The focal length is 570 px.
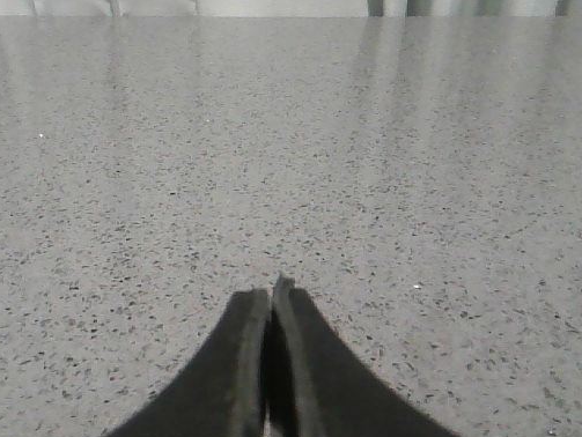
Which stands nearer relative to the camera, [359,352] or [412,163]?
[359,352]

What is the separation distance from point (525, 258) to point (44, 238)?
0.689 ft

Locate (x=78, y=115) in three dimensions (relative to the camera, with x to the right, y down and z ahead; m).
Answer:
(-0.145, -0.070, 0.379)

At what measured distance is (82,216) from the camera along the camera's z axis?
268mm

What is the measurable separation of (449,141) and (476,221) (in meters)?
0.092

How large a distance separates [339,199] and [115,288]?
0.391 ft

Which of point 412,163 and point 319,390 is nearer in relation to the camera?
point 319,390

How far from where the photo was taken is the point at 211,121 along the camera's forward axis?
37.2 cm

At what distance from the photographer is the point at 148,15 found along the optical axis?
2.077 ft

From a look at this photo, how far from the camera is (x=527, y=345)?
0.665 ft

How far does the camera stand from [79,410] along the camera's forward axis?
0.174 m

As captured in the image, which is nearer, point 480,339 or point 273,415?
point 273,415

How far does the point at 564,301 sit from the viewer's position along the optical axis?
223 mm

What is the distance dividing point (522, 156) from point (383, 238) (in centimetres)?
12.7

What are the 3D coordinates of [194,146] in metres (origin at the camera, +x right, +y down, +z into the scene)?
(-0.058, -0.044, 0.339)

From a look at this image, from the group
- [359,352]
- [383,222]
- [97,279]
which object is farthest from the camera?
[383,222]

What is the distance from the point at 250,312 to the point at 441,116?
1.024 feet

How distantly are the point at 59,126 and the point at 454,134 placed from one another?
253 mm

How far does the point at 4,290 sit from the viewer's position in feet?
0.725

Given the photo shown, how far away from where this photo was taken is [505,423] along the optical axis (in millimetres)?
175

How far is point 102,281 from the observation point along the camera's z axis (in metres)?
0.227

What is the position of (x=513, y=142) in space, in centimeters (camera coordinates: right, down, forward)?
(13.4, -4.6, 34.9)

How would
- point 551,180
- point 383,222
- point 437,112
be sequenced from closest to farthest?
1. point 383,222
2. point 551,180
3. point 437,112
